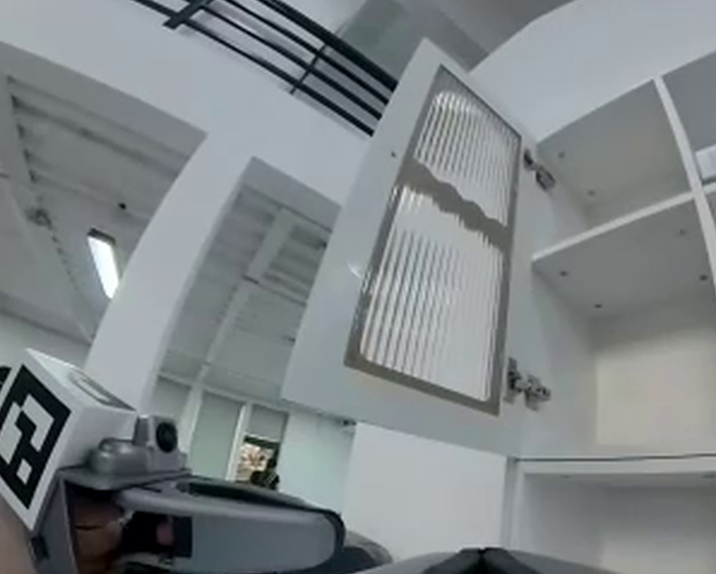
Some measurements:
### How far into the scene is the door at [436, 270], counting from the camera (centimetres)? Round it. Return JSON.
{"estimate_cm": 44}

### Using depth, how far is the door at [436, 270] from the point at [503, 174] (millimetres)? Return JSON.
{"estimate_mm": 267}

